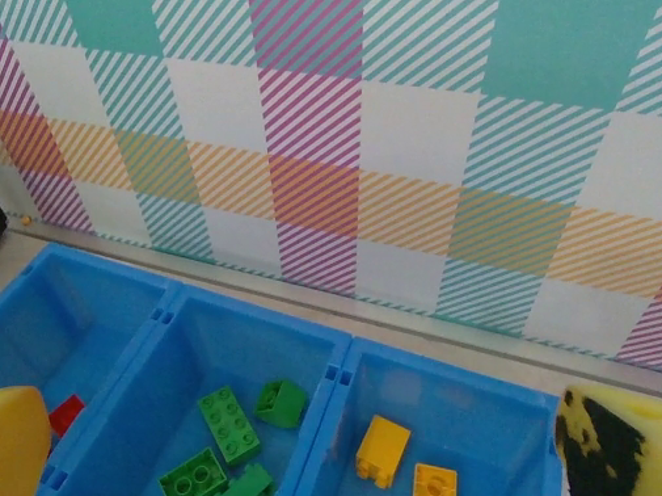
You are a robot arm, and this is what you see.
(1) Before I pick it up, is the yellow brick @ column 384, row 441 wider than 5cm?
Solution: Nope
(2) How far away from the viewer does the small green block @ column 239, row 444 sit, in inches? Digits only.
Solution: 17.2
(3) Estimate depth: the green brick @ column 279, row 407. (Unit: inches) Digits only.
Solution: 17.8
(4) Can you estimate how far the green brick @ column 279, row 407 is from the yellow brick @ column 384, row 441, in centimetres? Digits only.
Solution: 9.4
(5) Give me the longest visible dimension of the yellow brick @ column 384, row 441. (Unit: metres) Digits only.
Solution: 0.045
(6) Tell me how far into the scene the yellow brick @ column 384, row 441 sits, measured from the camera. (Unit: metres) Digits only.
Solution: 0.418
